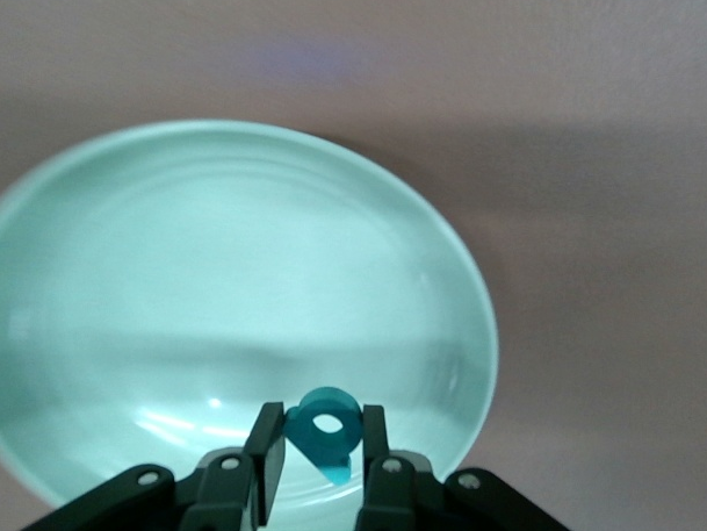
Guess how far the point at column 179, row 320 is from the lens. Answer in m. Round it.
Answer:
0.18 meters
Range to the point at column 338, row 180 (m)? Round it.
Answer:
0.15 meters
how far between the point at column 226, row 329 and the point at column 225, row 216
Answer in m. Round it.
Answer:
0.05 meters
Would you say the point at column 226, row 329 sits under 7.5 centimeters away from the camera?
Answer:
no
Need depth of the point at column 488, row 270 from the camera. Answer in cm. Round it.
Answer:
18 centimeters
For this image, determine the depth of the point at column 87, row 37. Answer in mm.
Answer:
143 millimeters
